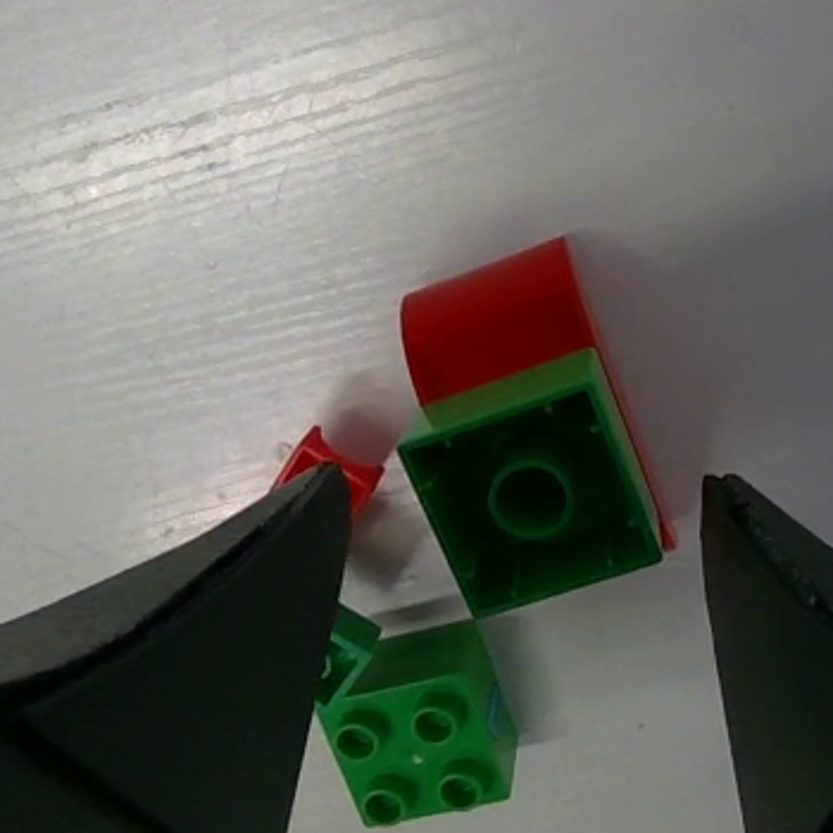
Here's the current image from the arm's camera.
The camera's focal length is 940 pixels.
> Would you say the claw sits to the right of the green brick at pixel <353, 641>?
Yes.
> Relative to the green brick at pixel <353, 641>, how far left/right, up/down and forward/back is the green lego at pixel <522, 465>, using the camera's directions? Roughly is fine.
Right: 0.03 meters, up: 0.03 meters and back: 0.03 meters.
